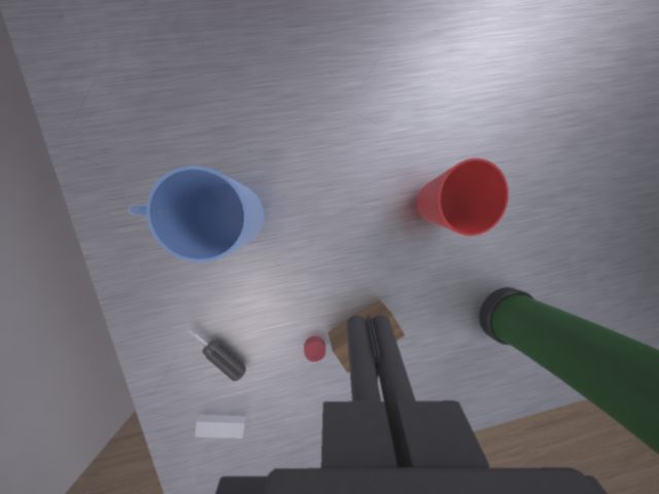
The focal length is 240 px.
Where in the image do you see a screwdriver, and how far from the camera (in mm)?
(220, 357), 325 mm

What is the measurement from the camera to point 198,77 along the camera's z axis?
298 mm

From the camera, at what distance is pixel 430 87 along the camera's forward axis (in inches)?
13.14

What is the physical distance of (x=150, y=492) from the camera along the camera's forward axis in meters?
1.364

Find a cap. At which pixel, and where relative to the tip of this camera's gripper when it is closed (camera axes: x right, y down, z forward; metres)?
(314, 349), offset (-0.042, 0.104, 0.214)

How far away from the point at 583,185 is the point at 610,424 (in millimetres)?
2486

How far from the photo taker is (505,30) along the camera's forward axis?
336mm

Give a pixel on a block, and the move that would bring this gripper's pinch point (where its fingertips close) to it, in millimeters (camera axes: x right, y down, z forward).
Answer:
(220,426), offset (-177, 215, 216)

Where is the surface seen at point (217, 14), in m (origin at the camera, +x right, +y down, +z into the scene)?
(-0.135, -0.281, 0.292)

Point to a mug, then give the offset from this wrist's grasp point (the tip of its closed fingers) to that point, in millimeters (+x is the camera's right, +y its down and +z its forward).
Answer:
(201, 214), offset (-188, -86, 184)

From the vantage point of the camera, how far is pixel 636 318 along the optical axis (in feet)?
1.409

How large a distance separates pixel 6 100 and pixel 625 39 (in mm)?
1087

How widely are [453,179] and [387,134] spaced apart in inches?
4.37

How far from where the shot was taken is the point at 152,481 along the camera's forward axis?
1356mm

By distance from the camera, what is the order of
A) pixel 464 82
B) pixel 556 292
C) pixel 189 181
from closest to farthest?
pixel 189 181
pixel 464 82
pixel 556 292

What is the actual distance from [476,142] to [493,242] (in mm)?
153

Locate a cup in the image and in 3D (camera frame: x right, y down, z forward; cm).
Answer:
[465,198], at (19.2, -6.9, 34.0)

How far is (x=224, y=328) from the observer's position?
1.124 feet

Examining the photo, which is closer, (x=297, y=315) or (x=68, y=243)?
(x=297, y=315)

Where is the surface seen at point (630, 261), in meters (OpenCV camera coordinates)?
(0.515, 0.026, 0.412)

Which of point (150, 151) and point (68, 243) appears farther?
point (68, 243)

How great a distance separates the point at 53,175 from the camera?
1.778 ft
